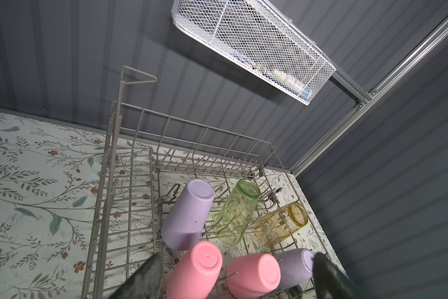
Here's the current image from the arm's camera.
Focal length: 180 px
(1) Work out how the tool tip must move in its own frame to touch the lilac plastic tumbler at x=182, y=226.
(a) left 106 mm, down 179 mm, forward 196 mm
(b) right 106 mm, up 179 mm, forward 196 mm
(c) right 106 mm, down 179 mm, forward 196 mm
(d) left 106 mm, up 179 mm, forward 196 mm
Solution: a
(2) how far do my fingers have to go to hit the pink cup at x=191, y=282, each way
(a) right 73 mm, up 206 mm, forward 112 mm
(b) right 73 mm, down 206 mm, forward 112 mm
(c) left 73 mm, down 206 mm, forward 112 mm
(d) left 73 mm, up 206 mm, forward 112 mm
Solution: c
